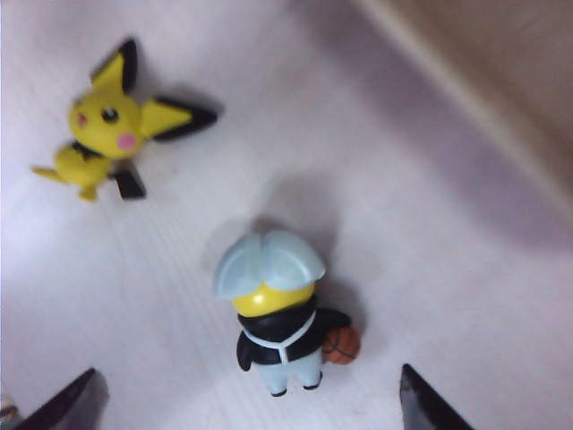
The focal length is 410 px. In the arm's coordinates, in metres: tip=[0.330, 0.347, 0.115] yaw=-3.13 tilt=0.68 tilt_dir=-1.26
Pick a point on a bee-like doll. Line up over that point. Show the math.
Bee-like doll: at (277, 309)
Spot straight below the gripper: (300, 333)
Error right in the picture ~ -0.007 m
Error up in the picture ~ 0.009 m
Picture right, in the arm's axes = (cos(yaw), sin(yaw)) = (cos(-3.13), sin(-3.13)) = (-1.000, -0.012)
Picture up, in the arm's axes = (-sin(yaw), cos(yaw)) = (0.012, -1.000)
Move = error right * picture right + error up * picture up = -0.007 * (-1.000, -0.012) + 0.009 * (0.012, -1.000) = (0.007, -0.009) m
Target = tip + move = (0.330, 0.347) + (0.007, -0.009) = (0.337, 0.338) m
Distance to move = sqrt(0.007**2 + (-0.009)**2) = 0.011 m
Lined up before moving (within 0.02 m)? 0.011 < 0.02, so yes
